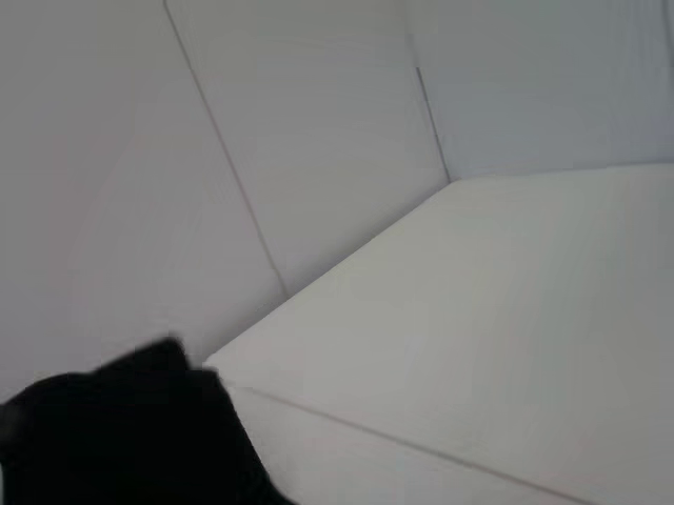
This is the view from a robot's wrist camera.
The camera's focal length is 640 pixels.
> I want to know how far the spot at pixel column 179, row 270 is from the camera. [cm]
I'd say 82.3 cm.
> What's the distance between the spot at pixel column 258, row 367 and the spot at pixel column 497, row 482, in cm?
Straight line: 36.2 cm.
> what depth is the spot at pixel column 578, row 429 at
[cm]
The camera is 47.3 cm from the spot at pixel column 578, row 429.
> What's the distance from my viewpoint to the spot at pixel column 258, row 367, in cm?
About 74.9 cm.
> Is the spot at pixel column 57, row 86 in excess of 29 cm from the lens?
Yep
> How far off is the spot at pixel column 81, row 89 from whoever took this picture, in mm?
Depth: 725 mm.
